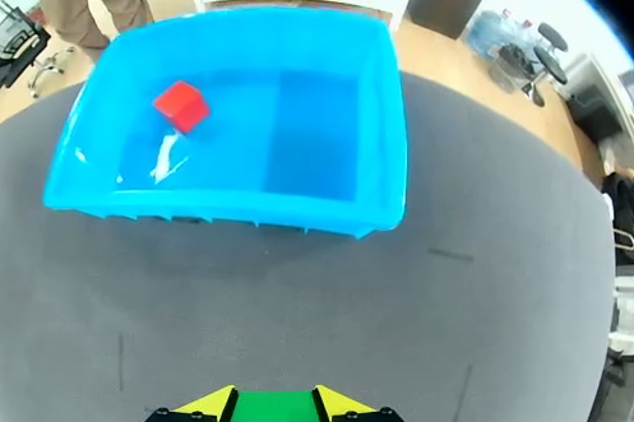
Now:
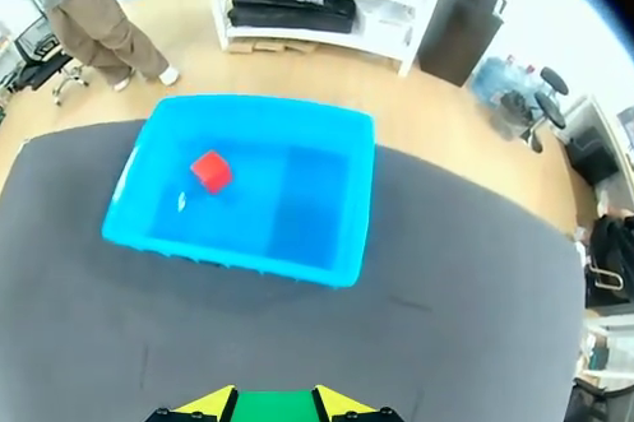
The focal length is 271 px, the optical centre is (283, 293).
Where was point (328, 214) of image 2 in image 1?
[338, 144]
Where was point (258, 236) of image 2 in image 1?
[248, 174]
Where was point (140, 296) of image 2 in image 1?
[108, 273]
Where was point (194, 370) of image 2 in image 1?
[181, 361]
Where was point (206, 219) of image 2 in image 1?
[179, 165]
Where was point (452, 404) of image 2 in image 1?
[497, 377]
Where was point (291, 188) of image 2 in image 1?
[287, 115]
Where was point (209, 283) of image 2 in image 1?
[189, 245]
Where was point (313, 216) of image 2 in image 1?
[318, 146]
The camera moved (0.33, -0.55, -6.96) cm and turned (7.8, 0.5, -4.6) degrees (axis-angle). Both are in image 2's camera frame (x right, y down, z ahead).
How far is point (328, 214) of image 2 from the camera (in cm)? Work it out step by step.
Match in image 1: (338, 144)
Lens distortion: too large to triangulate
Depth ≈ 27.0 cm
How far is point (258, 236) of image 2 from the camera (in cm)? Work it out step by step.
Match in image 1: (248, 174)
Lens distortion: too large to triangulate
Depth ≈ 26.9 cm
